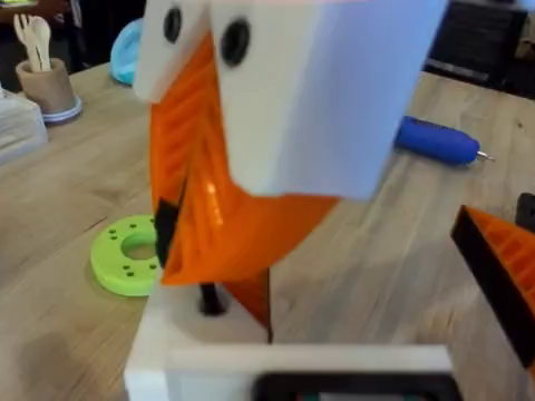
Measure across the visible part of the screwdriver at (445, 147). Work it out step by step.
True size ≈ 4.6 cm
Endpoints: (441, 161), (452, 128)
Size in the image = √((452 - 441)² + (161 - 128)²) = 35 px
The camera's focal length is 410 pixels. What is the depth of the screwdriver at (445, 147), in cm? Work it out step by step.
Depth = focal length × true size / size in the image = 410 × 4.6 / 35 = 53.9 cm
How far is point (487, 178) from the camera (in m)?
0.548
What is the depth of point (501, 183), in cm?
54.1
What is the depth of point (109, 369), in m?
0.291
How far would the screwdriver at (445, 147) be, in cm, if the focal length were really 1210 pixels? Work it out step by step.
Depth = focal length × true size / size in the image = 1210 × 4.6 / 35 = 159.0 cm
